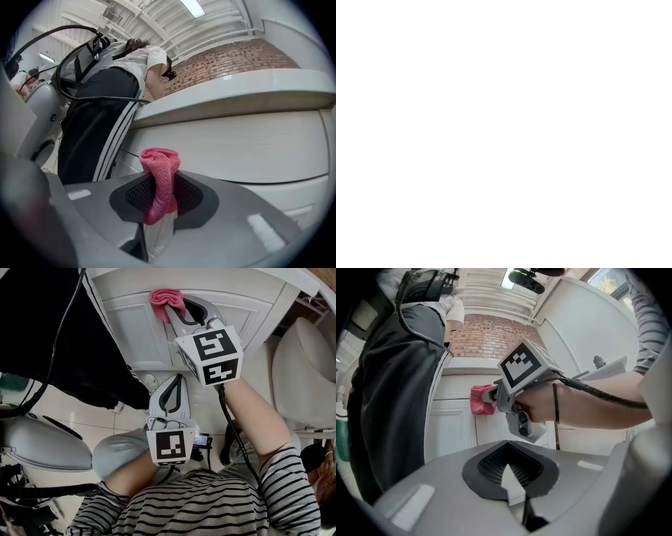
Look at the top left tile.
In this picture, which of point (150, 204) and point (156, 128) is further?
point (156, 128)

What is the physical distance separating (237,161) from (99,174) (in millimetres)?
266

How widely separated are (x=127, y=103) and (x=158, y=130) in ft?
0.349

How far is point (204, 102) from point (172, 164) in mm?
93

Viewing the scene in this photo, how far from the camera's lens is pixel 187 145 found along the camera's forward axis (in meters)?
0.135

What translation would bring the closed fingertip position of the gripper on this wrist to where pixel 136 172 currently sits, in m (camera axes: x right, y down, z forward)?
(-0.079, 0.057, 0.090)

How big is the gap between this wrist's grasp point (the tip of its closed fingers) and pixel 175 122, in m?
0.100

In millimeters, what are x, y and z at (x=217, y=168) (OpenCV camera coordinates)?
(68, 51, 93)

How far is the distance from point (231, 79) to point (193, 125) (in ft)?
0.312

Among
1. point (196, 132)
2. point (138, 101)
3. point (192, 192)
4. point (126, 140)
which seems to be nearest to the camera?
point (192, 192)

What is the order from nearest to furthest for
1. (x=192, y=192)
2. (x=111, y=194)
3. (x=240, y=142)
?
1. (x=111, y=194)
2. (x=192, y=192)
3. (x=240, y=142)

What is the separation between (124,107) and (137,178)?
17.3 centimetres

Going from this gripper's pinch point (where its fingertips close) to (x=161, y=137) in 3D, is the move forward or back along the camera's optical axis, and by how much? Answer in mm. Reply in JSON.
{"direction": "forward", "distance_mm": 77}

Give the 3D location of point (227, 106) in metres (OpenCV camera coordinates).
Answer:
(0.081, -0.035, 0.092)

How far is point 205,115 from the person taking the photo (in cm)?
12.2

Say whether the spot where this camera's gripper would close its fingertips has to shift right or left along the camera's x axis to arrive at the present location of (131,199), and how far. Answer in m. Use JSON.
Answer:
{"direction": "left", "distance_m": 0.027}

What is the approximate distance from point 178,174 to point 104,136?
175mm

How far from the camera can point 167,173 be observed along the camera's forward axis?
3.48 inches

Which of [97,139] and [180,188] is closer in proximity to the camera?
[180,188]

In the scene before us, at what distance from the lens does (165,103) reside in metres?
0.152

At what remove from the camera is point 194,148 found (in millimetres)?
125

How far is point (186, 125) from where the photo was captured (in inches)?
6.00

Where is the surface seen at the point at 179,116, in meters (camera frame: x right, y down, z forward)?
(0.021, -0.029, 0.145)

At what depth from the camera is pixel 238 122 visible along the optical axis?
0.094 meters

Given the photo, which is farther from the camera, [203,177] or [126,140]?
[126,140]

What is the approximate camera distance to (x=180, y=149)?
14.1 cm

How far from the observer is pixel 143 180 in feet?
0.242
